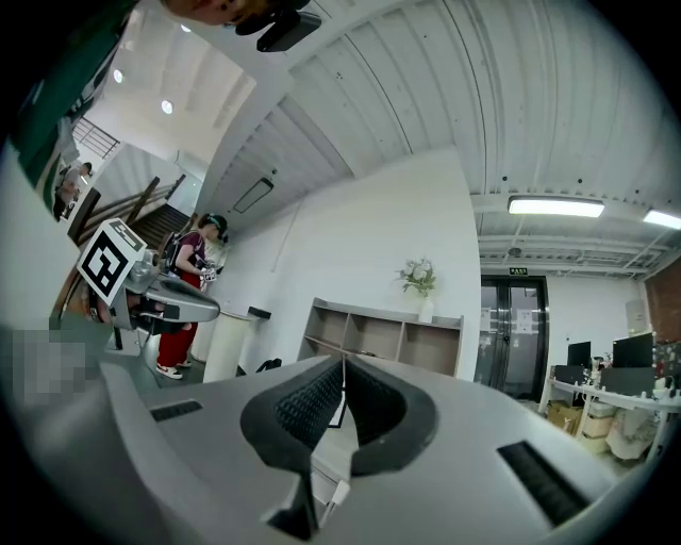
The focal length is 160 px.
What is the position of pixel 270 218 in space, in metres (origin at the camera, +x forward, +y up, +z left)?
(2.862, 1.058, 1.381)

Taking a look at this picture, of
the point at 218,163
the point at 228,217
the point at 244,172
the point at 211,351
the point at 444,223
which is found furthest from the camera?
the point at 228,217

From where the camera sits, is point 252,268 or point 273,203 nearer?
point 252,268

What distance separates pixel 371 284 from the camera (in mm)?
1088

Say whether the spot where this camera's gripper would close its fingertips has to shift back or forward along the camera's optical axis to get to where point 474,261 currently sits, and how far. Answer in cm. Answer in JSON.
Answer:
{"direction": "forward", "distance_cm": 65.6}

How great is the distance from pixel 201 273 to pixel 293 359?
109.2 centimetres

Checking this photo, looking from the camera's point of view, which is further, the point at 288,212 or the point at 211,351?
the point at 288,212

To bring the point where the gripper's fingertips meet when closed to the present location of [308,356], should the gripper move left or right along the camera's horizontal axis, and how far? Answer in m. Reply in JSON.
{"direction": "left", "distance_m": 0.247}

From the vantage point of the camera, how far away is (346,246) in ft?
4.53

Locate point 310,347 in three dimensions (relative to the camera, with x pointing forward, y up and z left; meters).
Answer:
(1.111, -0.542, 0.238)

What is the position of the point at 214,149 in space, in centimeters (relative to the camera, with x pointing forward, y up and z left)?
(197.4, 220.3, 227.3)

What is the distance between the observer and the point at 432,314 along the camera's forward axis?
2.388ft

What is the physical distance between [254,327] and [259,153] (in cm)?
229.0

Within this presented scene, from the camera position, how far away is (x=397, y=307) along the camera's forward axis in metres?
0.93

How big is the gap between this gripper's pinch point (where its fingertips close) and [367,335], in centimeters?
92.6

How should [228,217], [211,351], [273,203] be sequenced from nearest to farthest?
[211,351], [273,203], [228,217]

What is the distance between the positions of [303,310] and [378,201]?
3.873ft

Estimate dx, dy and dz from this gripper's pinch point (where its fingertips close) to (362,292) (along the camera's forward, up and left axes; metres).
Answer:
(1.003, -0.076, -0.143)

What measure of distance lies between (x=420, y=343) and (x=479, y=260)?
0.57 meters

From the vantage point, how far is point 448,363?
64.6 centimetres

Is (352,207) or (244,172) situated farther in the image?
(244,172)

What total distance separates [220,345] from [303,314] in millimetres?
832

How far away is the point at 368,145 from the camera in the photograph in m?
1.48

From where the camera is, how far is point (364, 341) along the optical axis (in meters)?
0.95

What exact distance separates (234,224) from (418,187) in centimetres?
422.8

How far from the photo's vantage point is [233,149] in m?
1.59

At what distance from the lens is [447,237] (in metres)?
0.90
